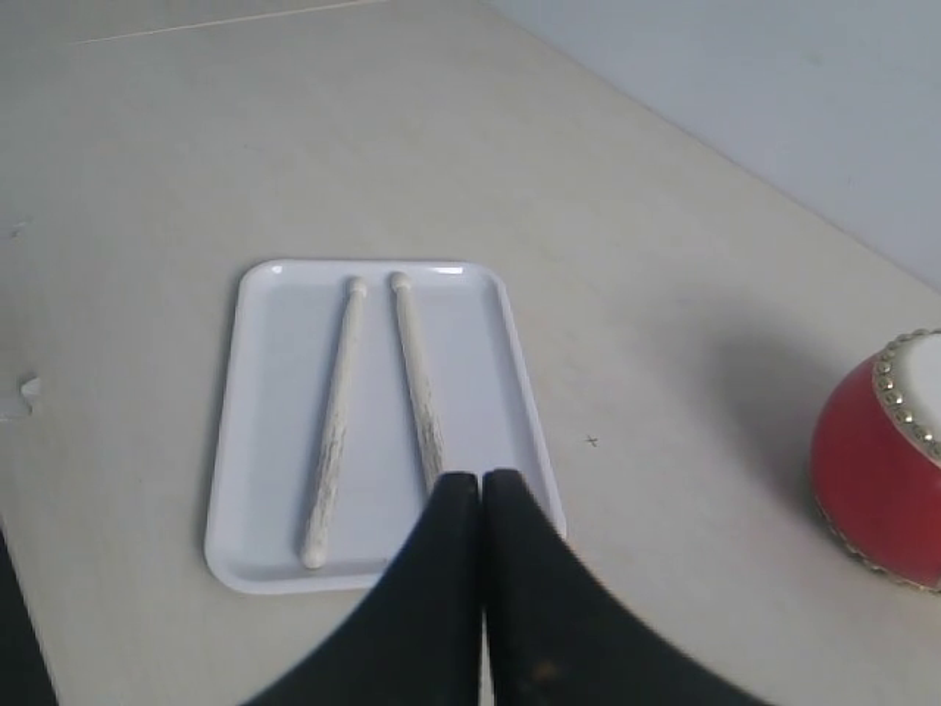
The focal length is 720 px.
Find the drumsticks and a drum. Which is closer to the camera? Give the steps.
Drumsticks: at (333, 418), depth ≈ 45.2 cm
Drum: at (884, 465), depth ≈ 38.4 cm
Depths: 38.4 < 45.2
Closer to the camera: drum
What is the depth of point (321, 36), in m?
0.841
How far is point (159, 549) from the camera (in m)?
0.381
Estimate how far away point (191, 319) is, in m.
0.500
